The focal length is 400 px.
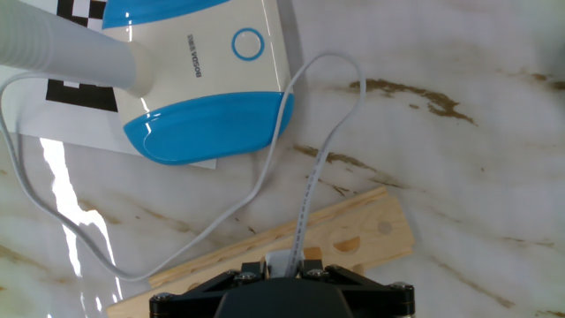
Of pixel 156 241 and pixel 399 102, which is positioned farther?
pixel 156 241

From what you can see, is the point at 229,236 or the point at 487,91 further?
the point at 229,236

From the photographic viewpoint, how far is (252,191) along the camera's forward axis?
37.3 centimetres

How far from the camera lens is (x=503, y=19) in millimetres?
338

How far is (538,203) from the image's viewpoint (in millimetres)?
346

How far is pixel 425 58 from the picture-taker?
0.349 metres

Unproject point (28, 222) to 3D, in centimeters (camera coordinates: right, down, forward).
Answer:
(-26.5, 5.9, 41.2)

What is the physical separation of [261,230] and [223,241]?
0.039 meters

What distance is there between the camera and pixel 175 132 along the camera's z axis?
0.347m

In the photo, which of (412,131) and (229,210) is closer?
(412,131)

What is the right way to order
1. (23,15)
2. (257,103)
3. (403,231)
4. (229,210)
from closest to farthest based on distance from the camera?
(23,15) < (403,231) < (257,103) < (229,210)

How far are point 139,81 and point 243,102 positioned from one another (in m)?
0.088

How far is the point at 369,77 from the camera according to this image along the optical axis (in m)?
0.356

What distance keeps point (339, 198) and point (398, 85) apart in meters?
0.114

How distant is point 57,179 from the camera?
404 mm

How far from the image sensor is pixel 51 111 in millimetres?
397

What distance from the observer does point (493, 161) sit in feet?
1.142

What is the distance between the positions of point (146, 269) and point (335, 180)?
20.9 centimetres

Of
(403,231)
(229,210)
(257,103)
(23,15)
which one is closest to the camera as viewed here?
(23,15)

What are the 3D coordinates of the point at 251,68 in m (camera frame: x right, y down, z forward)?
(-0.030, -0.082, 0.341)

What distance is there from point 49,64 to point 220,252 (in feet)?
0.701

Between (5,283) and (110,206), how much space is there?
5.95 inches

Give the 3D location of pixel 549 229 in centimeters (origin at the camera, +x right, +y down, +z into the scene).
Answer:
(22.9, 5.6, 34.7)
